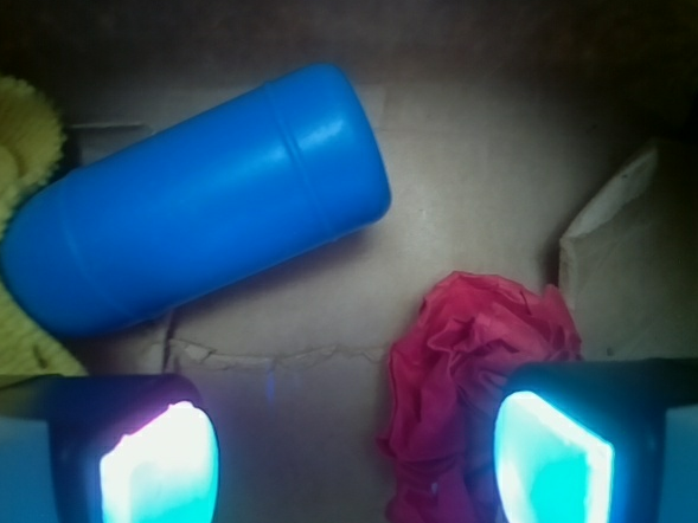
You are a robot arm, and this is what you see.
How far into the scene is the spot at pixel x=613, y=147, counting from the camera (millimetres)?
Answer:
115 mm.
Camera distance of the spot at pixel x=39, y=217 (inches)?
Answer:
2.9 in.
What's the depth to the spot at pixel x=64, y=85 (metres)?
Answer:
0.097 m.
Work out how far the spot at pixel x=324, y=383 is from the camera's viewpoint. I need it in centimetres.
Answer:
10.8 cm.
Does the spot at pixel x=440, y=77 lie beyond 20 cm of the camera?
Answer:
No.
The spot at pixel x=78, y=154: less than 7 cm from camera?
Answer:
No.
